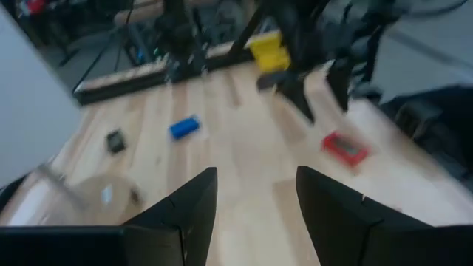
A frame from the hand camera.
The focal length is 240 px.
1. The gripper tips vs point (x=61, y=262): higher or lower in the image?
higher
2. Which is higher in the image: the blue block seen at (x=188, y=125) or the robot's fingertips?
the blue block seen at (x=188, y=125)
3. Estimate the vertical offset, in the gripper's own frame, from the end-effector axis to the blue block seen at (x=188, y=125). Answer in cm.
down 9.8cm
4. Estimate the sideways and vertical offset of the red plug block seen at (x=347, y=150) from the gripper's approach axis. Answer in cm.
right 16.2cm, then down 9.5cm
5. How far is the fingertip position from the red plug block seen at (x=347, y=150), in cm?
31.2cm
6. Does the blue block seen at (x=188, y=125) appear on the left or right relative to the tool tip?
left
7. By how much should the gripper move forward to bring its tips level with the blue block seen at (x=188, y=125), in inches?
15.1in
